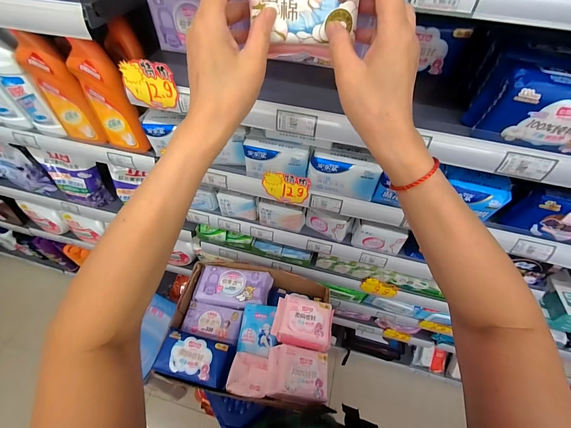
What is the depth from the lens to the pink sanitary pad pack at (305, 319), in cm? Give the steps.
Edge pixels: (273, 320), (331, 333)
True span across the line of sight ≈ 12.9 cm
Span in pixels = √((331 − 273)² + (333 − 320)²) = 59 px
Focal length ≈ 270 px
Depth = focal length × true span / span in pixels = 270 × 12.9 / 59 = 59.0 cm
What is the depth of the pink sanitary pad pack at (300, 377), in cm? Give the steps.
Edge pixels: (267, 373), (327, 373)
True span across the line of sight ≈ 11.8 cm
Span in pixels = 327 − 267 = 60 px
Depth = focal length × true span / span in pixels = 270 × 11.8 / 60 = 53.1 cm
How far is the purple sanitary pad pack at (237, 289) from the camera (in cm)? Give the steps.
Edge pixels: (197, 283), (269, 292)
True span across the line of sight ≈ 19.3 cm
Span in pixels = √((269 − 197)² + (292 − 283)²) = 73 px
Depth = focal length × true span / span in pixels = 270 × 19.3 / 73 = 71.4 cm
